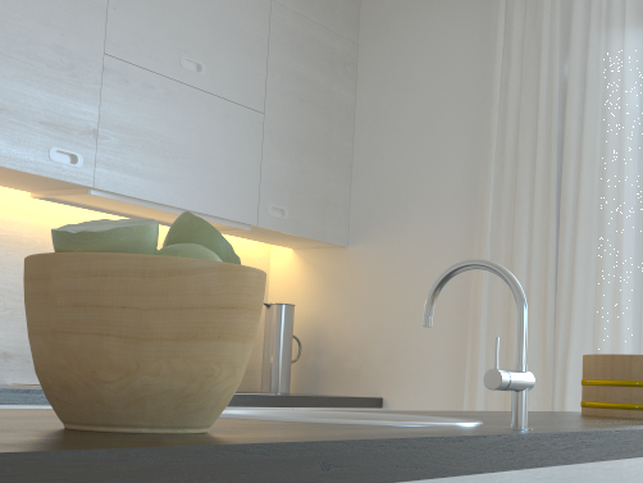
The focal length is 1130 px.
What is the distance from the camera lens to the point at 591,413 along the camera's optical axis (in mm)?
2499

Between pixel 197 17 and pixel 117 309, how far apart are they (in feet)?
10.2

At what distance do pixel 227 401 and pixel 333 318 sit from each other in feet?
12.0

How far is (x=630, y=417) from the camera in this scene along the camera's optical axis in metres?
2.40

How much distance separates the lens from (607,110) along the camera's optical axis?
3.98m

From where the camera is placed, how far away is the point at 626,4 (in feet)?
13.1

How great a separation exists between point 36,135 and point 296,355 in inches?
68.5

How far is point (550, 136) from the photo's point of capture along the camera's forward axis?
162 inches

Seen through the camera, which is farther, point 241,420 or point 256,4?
point 256,4

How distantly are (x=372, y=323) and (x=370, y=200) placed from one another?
0.50 metres

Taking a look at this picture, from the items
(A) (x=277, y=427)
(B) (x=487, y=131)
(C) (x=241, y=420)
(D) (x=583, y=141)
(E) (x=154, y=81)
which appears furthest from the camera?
(B) (x=487, y=131)

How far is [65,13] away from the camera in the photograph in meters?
3.42

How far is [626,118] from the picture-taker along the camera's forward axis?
12.9ft

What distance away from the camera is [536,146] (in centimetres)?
413

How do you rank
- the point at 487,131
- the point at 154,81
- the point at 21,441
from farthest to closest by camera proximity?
the point at 487,131
the point at 154,81
the point at 21,441

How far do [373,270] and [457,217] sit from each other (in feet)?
1.40

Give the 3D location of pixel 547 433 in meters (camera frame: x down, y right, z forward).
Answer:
(0.23, 0.26, 1.31)

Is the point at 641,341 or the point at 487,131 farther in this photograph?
the point at 487,131

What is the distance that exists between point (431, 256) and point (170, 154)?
1.16 m

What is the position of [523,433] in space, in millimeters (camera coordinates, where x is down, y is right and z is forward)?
(215, 226, 1254)

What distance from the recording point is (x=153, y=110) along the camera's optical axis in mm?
3711

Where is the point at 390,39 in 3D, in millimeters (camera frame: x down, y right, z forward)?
(-830, 282, 4648)

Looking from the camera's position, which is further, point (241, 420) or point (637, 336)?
point (637, 336)
